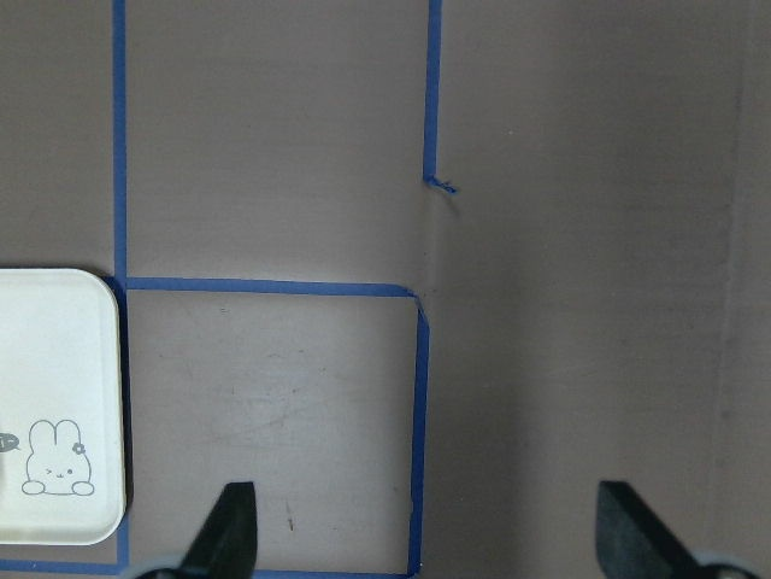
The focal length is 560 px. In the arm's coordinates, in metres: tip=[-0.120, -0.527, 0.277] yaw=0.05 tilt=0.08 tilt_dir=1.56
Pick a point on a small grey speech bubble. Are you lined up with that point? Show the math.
Small grey speech bubble: at (9, 440)
Spot straight below the gripper: (405, 351)
Error right in the picture ≈ -0.323 m
Error up in the picture ≈ -0.067 m
Picture right, in the arm's axes = (cos(yaw), sin(yaw)) = (cos(0.05), sin(0.05)) = (0.999, 0.050)
Picture up, in the arm's axes = (-sin(yaw), cos(yaw)) = (-0.050, 0.999)
Move = error right × picture right + error up × picture up = -0.323 × (0.999, 0.050) + (-0.067) × (-0.050, 0.999) = (-0.319, -0.083) m
Target = tip + move = (-0.120, -0.527) + (-0.319, -0.083) = (-0.439, -0.610) m
Length of the move = √((-0.319)² + (-0.083)²) = 0.330 m
Lined up (within 0.02 m)? 0.330 ≥ 0.02, so no
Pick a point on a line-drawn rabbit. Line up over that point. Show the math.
Line-drawn rabbit: at (57, 463)
Spot straight below the gripper: (405, 351)
Error right in the picture ≈ -0.285 m
Error up in the picture ≈ -0.087 m
Picture right, in the arm's axes = (cos(yaw), sin(yaw)) = (cos(0.05), sin(0.05)) = (0.999, 0.050)
Picture up, in the arm's axes = (-sin(yaw), cos(yaw)) = (-0.050, 0.999)
Move = error right × picture right + error up × picture up = -0.285 × (0.999, 0.050) + (-0.087) × (-0.050, 0.999) = (-0.280, -0.101) m
Target = tip + move = (-0.120, -0.527) + (-0.280, -0.101) = (-0.400, -0.628) m
Length of the move = √((-0.280)² + (-0.101)²) = 0.298 m
Lined up before the move (within 0.02 m)? 0.298 ≥ 0.02, so no
